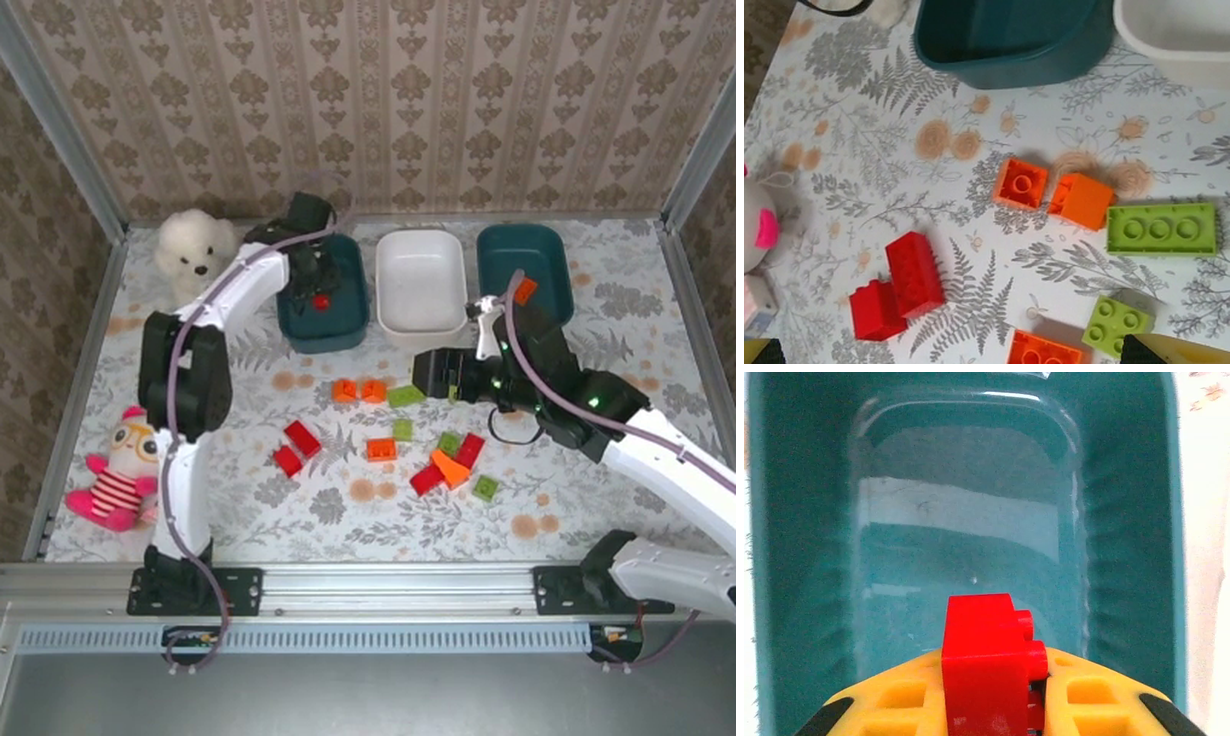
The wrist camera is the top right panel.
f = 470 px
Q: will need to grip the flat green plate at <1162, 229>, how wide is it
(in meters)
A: About 0.032 m
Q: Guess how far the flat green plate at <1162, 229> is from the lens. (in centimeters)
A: About 29.6 cm
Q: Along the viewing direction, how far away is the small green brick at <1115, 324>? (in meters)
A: About 0.284 m
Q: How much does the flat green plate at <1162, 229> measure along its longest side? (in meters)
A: About 0.065 m
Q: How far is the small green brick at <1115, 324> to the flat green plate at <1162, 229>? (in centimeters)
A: About 6.7 cm
